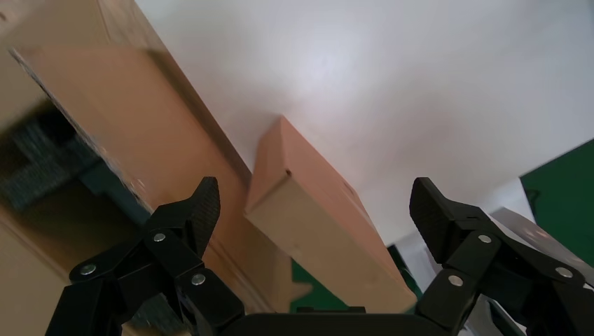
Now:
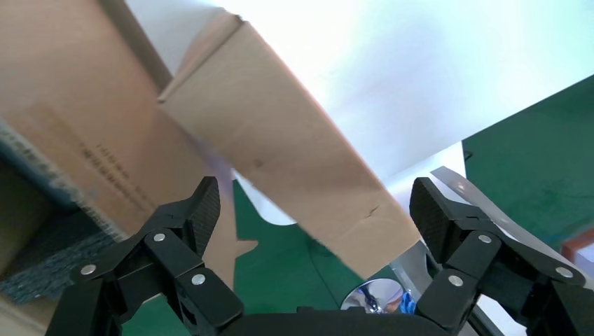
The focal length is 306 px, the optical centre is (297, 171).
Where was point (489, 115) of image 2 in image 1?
[520, 166]
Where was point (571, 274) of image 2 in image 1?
on the gripper
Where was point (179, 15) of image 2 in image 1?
[247, 118]
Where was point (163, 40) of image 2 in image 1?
[237, 135]
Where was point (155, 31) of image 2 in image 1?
[231, 129]
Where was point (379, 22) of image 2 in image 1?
[397, 103]
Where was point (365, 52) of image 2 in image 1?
[389, 127]
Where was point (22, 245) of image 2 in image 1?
hidden
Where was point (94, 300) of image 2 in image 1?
on the gripper
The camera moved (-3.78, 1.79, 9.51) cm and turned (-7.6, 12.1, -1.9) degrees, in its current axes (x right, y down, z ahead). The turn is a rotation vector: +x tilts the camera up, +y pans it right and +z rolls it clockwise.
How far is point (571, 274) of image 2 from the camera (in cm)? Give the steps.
In image 1: it moves with the camera, so can't triangulate
Depth: about 9.0 cm
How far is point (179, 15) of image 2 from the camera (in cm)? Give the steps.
In image 1: (247, 118)
Lens distortion: small
Corrected for the turn = (247, 118) rotated by (7.6, -12.1, 1.9) degrees = (177, 67)
Disparity in y = 67 - 15 = 52 px
Pixels from centre = 67 - 171 = -104 px
Depth = (focal length * move down - pixels from centre * move ahead) / disparity = (306 * 1.79 - (-104) * 9.51) / 52 = (547.74 - (-989.04)) / 52 = 1536.78 / 52 = 29.6 cm
